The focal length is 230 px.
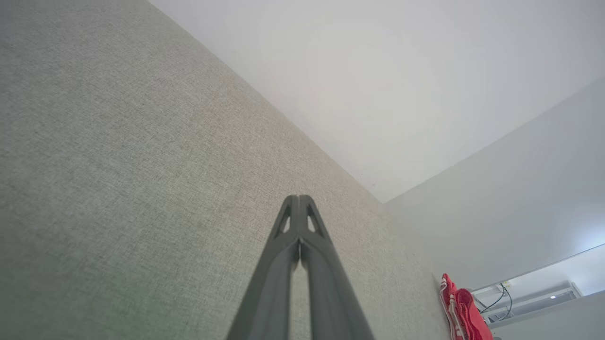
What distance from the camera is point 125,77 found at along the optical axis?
227 millimetres

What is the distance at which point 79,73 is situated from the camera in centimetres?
19.5

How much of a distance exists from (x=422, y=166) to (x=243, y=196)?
65.6 cm

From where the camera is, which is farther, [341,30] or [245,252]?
[341,30]

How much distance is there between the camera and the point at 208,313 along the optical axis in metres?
0.16

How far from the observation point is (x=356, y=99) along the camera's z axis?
0.61m

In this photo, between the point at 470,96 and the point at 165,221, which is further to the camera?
the point at 470,96

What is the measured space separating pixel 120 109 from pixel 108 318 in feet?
0.54

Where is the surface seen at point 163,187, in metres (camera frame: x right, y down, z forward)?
(-0.110, 0.022, 0.183)

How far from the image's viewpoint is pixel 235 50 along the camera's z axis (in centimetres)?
55.8

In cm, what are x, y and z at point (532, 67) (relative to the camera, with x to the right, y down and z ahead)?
(56.0, -22.1, 51.3)

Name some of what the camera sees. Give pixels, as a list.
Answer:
- long white fixture (534, 297)

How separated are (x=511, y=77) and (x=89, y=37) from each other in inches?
31.73

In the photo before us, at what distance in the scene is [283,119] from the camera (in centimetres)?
43.0

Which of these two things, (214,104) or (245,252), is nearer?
(245,252)

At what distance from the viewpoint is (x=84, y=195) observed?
0.14m

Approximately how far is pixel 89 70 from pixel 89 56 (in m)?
0.02

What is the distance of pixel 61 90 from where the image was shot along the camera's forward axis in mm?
174
